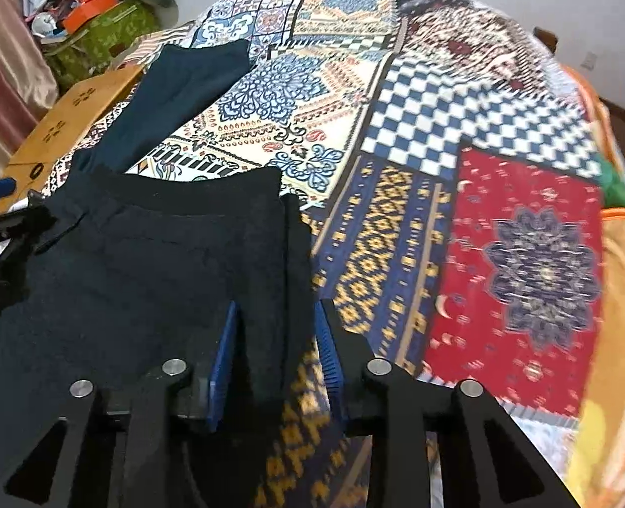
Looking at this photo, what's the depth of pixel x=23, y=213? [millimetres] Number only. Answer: 141
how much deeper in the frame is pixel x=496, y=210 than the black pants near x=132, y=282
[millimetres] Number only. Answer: 75
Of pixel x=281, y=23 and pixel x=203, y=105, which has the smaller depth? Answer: pixel x=203, y=105
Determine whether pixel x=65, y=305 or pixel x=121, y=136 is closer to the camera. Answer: pixel x=65, y=305
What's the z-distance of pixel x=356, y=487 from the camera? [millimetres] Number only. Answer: 119
